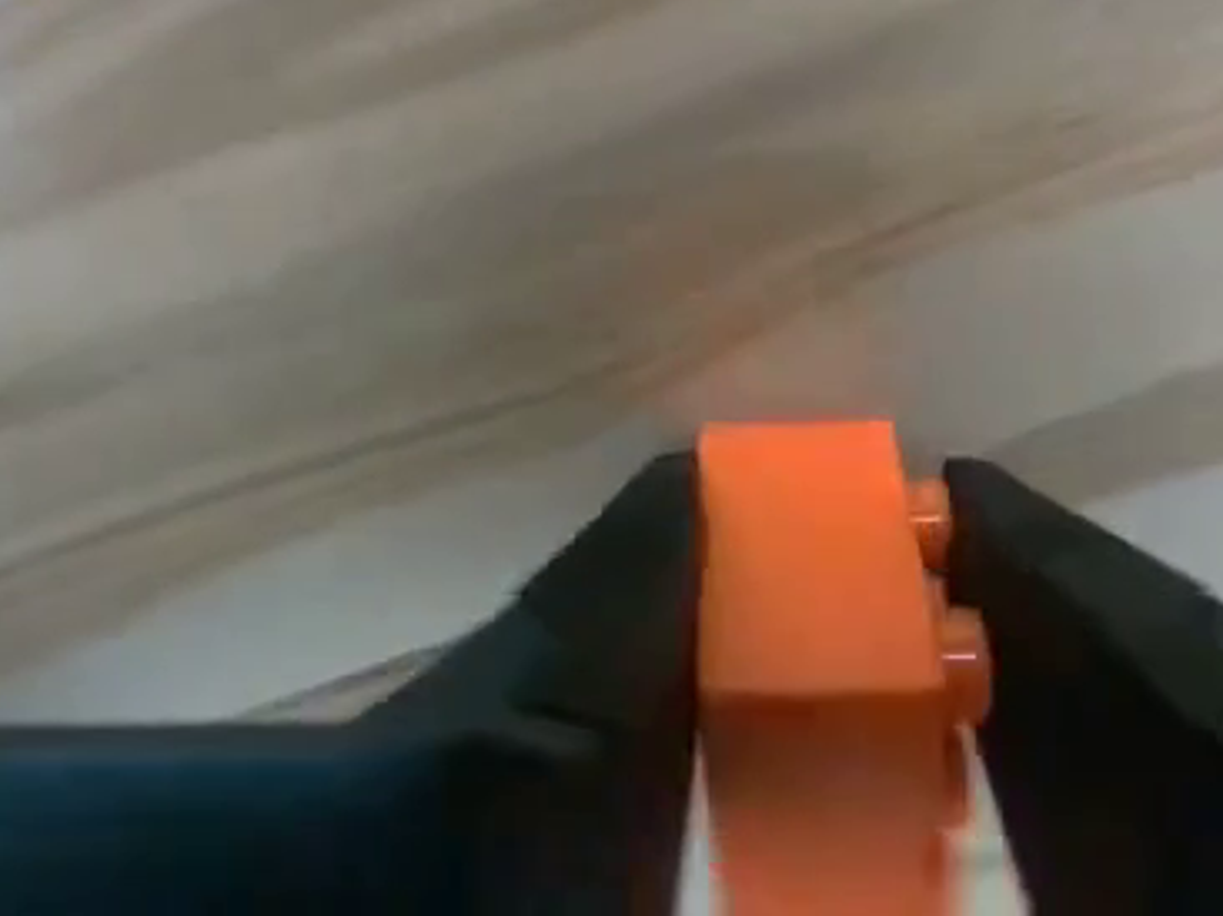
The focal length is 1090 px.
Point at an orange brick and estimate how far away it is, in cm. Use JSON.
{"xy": [817, 650], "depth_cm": 8.5}
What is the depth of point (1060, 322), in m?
0.107
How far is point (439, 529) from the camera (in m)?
0.113
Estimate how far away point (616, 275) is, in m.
0.097
